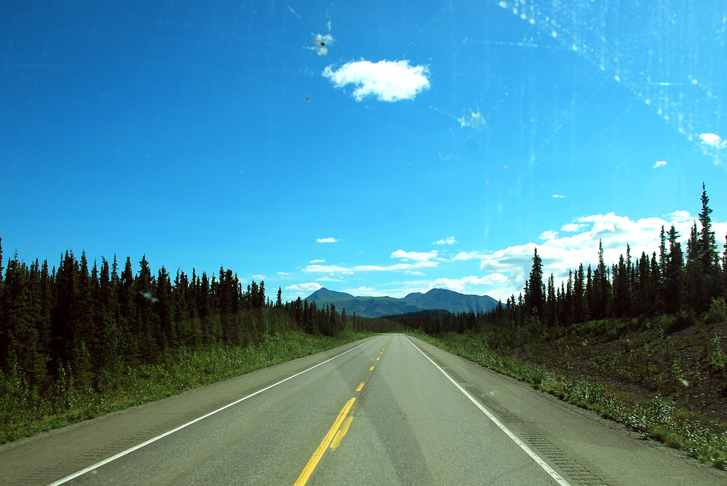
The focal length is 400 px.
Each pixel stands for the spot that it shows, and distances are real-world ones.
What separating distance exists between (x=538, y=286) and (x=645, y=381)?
5294 cm

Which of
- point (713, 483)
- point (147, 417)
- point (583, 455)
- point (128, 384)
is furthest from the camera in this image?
point (128, 384)

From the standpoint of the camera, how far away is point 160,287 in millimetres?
60224

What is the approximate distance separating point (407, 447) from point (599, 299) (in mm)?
72362

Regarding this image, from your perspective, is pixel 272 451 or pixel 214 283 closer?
pixel 272 451

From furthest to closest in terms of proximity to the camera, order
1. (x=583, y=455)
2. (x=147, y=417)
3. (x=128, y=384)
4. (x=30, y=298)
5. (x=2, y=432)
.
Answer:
(x=30, y=298), (x=128, y=384), (x=147, y=417), (x=2, y=432), (x=583, y=455)

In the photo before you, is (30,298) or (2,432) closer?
(2,432)

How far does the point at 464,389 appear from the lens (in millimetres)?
13401

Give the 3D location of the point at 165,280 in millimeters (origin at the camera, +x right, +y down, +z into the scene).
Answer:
(-30075, 5781, 61147)

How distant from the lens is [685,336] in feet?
82.9

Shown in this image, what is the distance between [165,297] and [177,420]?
54.8 m

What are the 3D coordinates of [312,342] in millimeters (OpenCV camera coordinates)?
(-6204, 12190, 48936)

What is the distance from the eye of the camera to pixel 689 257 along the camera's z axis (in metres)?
48.9

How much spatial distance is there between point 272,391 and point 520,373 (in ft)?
37.6

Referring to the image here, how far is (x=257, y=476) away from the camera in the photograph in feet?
16.7

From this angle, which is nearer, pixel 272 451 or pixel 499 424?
pixel 272 451

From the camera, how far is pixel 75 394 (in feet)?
42.4

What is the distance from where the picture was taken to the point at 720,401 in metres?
13.8

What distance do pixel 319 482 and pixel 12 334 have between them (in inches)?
1897

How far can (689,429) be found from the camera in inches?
320

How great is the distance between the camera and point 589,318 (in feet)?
193

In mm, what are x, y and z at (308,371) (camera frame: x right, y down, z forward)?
(-2620, 6124, 19015)

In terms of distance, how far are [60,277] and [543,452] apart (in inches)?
2651
